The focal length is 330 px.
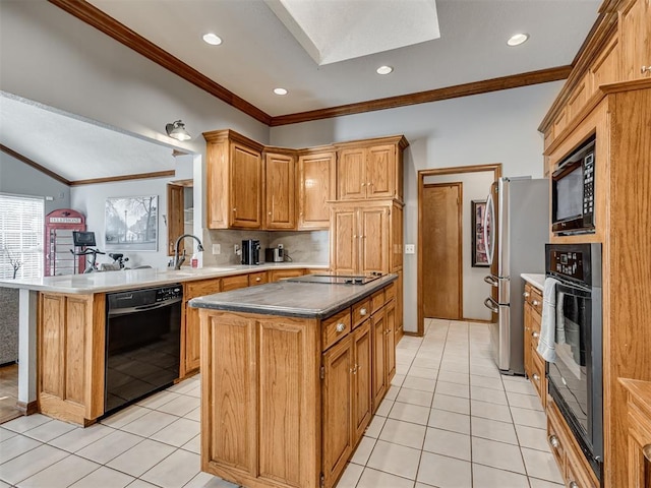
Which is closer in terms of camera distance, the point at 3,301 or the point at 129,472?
the point at 129,472

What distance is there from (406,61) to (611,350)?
10.5ft

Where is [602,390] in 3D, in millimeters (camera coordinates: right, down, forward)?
(951, 504, 1120)

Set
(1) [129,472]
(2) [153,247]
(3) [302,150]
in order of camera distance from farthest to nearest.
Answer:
(2) [153,247] → (3) [302,150] → (1) [129,472]

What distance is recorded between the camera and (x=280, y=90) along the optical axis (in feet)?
13.2

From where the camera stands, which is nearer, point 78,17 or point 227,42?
point 78,17

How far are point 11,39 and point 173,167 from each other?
426cm

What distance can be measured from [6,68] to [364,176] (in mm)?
3182

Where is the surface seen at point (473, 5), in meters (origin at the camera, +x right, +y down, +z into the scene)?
(1.14, -1.84, 2.52)

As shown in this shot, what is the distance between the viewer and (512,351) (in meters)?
2.91

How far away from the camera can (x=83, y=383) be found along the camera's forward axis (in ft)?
6.88

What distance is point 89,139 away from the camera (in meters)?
5.66

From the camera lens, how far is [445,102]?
404 centimetres

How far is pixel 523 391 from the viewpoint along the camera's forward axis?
8.52ft

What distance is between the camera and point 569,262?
1.37 metres

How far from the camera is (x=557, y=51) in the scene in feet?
10.4

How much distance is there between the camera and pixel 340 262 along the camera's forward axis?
3.97 m

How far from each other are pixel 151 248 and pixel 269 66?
4.74 meters

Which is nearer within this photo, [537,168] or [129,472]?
[129,472]

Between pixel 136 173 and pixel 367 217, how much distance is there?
5.34 metres

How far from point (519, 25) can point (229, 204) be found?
324cm

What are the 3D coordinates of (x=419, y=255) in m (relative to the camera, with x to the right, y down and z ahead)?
(1.21, 0.15, 4.21)

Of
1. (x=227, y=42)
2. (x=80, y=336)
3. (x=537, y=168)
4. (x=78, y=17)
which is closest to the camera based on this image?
(x=80, y=336)
